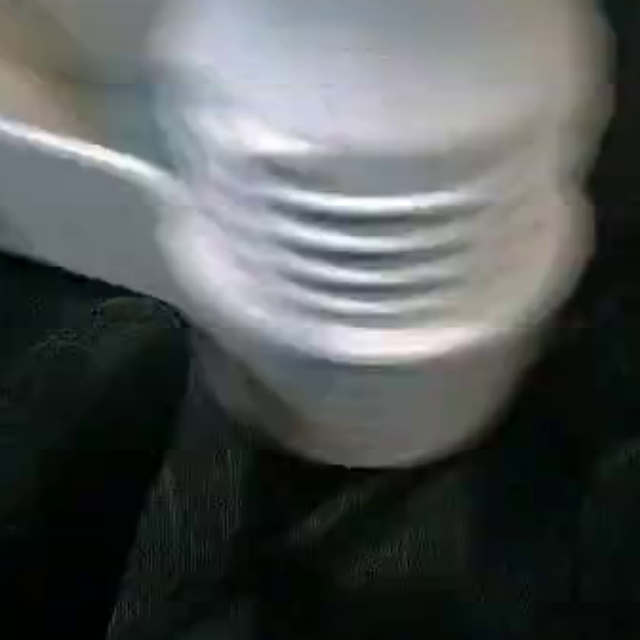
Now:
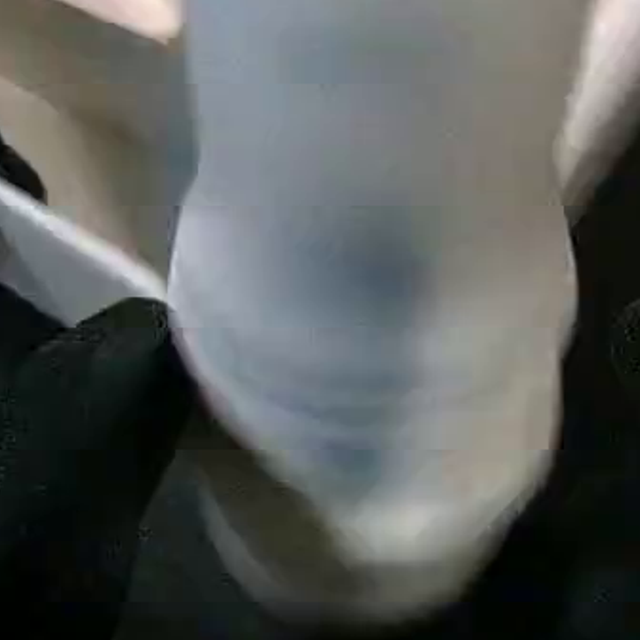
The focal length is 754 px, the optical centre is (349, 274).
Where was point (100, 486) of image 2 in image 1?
on the gripper
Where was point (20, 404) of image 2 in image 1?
on the gripper
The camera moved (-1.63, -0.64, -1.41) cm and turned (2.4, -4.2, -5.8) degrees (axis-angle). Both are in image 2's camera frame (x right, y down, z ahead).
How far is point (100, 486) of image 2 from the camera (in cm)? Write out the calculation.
Match in image 1: it moves with the camera, so can't triangulate
Estimated depth ≈ 6.1 cm
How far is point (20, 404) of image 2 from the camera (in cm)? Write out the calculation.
Match in image 1: it moves with the camera, so can't triangulate
Estimated depth ≈ 6.1 cm
